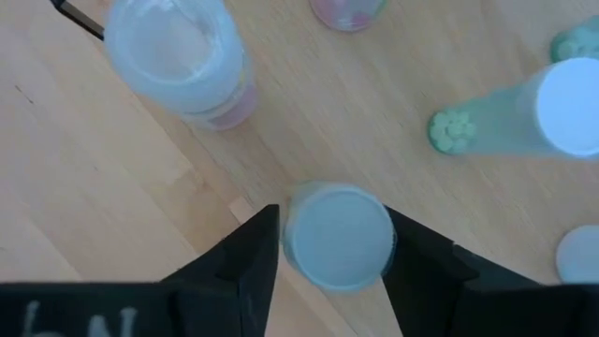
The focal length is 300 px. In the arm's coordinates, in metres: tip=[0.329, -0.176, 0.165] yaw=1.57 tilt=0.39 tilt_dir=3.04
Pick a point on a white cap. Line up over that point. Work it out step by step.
White cap: at (340, 233)
Spot straight below the gripper: (327, 217)
Offset right in the image: about -0.002 m
Offset up in the image: about 0.000 m
Image right, in the arm's axes = (cos(yaw), sin(yaw)) = (cos(1.57), sin(1.57)) = (0.001, 1.000)
Image up, in the arm's axes = (-sin(yaw), cos(yaw)) = (-1.000, 0.001)
Move = offset right * image right + offset up * image up = -0.002 * (0.001, 1.000) + 0.000 * (-1.000, 0.001) = (0.000, -0.002) m
Target = tip + move = (0.329, -0.176) + (0.000, -0.002) = (0.329, -0.178) m
Length of the move = sqrt(0.000^2 + (-0.002)^2) = 0.002 m
Lined up before the move (within 0.02 m)? 0.002 < 0.02, so yes
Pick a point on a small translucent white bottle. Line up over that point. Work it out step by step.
Small translucent white bottle: at (178, 56)
Spot straight below the gripper: (327, 217)
Offset right in the image: about -0.042 m
Offset up in the image: about 0.044 m
Image right, in the arm's axes = (cos(yaw), sin(yaw)) = (cos(1.57), sin(1.57)) = (0.001, 1.000)
Image up, in the arm's axes = (-sin(yaw), cos(yaw)) = (-1.000, 0.001)
Move = offset right * image right + offset up * image up = -0.042 * (0.001, 1.000) + 0.044 * (-1.000, 0.001) = (-0.044, -0.042) m
Target = tip + move = (0.329, -0.176) + (-0.044, -0.042) = (0.285, -0.218) m
Length of the move = sqrt((-0.044)^2 + (-0.042)^2) = 0.061 m
Lined up before the move (within 0.02 m)? 0.061 >= 0.02, so no
